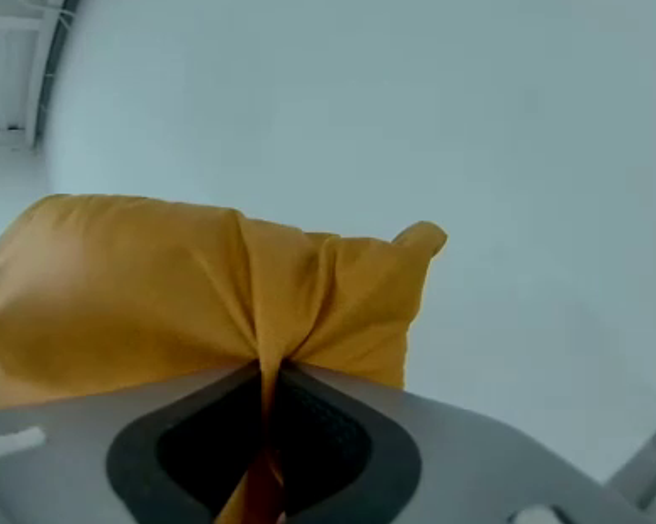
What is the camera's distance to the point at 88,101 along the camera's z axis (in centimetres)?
90.4

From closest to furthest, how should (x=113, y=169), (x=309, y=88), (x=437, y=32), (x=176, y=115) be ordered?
1. (x=437, y=32)
2. (x=309, y=88)
3. (x=176, y=115)
4. (x=113, y=169)

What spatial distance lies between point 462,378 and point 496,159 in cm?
49.0

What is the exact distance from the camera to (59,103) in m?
0.958

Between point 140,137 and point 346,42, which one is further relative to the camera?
point 140,137

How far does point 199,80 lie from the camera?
649 millimetres

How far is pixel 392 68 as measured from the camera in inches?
18.99

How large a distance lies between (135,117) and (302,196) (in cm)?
88.1

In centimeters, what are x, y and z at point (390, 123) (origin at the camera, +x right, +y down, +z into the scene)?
(14.5, -29.7, 51.8)

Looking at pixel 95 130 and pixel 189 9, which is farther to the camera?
pixel 95 130

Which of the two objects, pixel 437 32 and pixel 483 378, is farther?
pixel 483 378

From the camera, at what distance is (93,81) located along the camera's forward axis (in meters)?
0.864

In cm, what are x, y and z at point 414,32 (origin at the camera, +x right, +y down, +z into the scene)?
(21.4, -49.5, 44.3)

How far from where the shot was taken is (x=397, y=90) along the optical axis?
0.493 metres

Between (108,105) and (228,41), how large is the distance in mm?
841

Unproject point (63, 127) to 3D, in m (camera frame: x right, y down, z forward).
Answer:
(-1.724, -0.892, 1.001)

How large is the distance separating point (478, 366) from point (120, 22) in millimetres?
2033

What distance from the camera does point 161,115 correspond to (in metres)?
0.740

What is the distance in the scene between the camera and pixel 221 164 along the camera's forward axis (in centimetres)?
69.3

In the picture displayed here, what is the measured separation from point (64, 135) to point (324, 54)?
5.942 ft

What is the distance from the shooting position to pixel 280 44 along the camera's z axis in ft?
1.783

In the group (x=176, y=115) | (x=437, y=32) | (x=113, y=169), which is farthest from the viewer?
(x=113, y=169)

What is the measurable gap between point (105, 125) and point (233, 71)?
2.964ft
